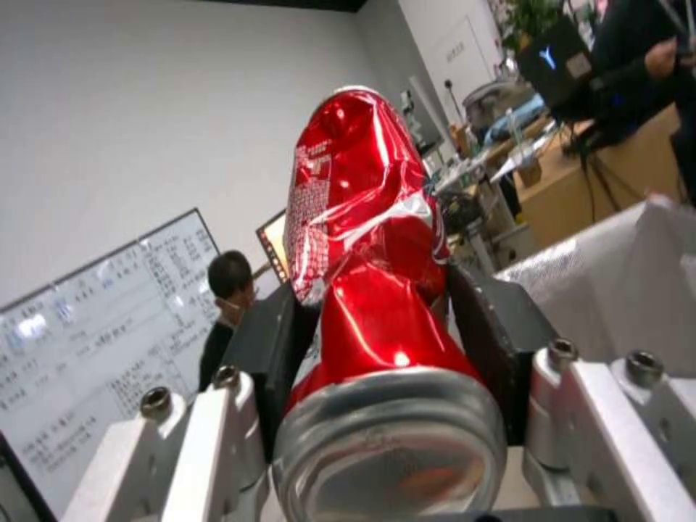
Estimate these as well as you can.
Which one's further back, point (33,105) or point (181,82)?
Point (181,82)
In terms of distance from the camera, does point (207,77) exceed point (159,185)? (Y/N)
Y
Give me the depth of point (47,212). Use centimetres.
190cm
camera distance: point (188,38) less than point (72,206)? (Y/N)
N
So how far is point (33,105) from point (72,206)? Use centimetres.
44cm
